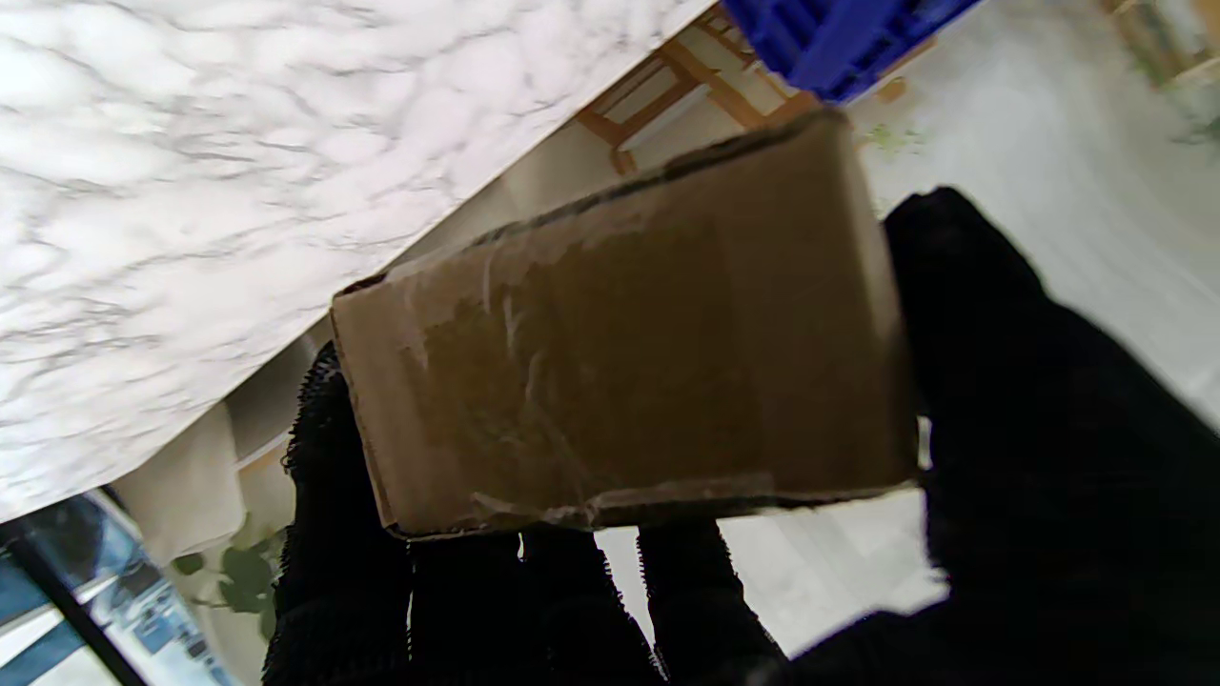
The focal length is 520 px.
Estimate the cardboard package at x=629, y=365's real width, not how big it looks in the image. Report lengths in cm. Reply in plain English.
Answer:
To grasp the cardboard package at x=629, y=365, the gripper must open about 4.4 centimetres.
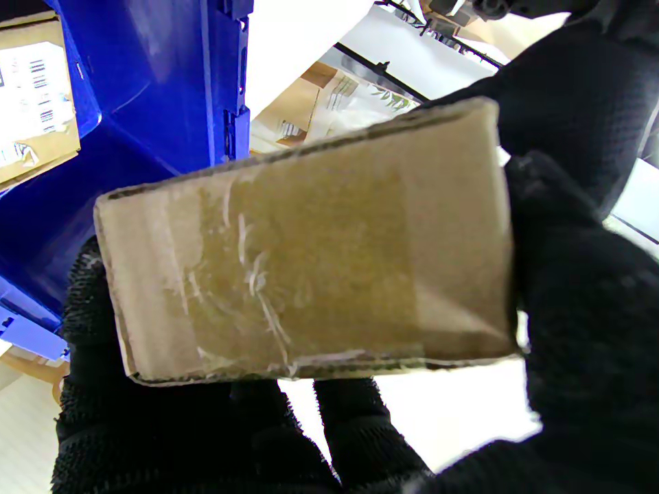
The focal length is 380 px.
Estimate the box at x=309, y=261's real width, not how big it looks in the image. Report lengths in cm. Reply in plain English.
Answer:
To grasp the box at x=309, y=261, the gripper must open about 4.7 centimetres.
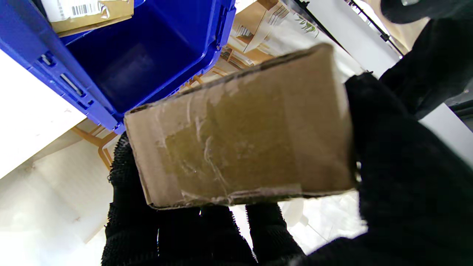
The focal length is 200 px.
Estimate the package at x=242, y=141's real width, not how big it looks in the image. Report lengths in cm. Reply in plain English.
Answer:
To grasp the package at x=242, y=141, the gripper must open about 4.7 centimetres.
